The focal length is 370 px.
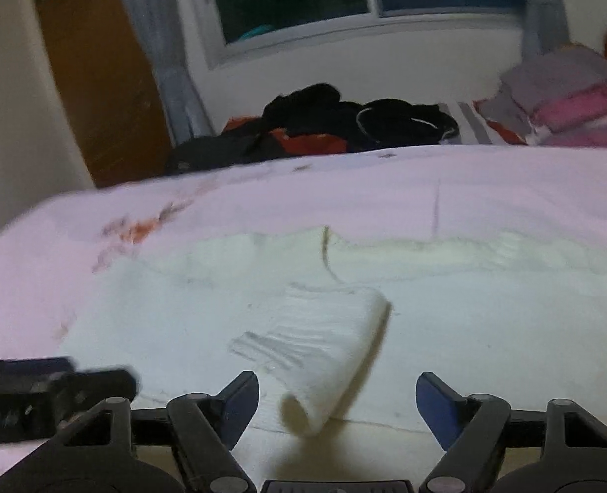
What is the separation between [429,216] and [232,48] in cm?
184.6

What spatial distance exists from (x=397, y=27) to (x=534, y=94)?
76.5cm

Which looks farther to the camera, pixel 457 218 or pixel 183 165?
pixel 183 165

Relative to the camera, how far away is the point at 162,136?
2.020 m

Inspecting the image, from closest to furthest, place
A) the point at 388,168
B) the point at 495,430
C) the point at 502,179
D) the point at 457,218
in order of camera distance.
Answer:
1. the point at 495,430
2. the point at 457,218
3. the point at 502,179
4. the point at 388,168

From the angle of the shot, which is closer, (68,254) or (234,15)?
(68,254)

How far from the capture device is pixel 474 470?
5.4 centimetres

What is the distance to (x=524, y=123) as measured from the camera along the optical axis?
1.081 meters

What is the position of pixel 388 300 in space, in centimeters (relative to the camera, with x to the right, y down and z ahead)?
(5.4, 3.4, 23.1)

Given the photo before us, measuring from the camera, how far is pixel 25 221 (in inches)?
25.40

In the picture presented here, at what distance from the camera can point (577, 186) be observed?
294 mm

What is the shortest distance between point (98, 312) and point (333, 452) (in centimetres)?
26.1

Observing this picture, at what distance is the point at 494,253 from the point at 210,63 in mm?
1950

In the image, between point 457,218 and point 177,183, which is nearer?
point 457,218

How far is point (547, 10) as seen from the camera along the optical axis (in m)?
1.161

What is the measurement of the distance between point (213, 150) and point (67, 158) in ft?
5.829

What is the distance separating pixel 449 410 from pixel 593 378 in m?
0.127

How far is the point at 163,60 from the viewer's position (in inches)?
65.34

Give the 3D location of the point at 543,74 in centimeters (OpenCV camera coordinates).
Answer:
(90.0, -70.6, 110.4)

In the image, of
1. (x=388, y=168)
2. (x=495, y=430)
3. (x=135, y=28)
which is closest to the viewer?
(x=495, y=430)

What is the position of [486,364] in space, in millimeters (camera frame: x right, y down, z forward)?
(97, 61, 172)

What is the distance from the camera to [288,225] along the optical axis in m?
0.340

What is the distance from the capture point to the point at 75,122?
6.808 feet
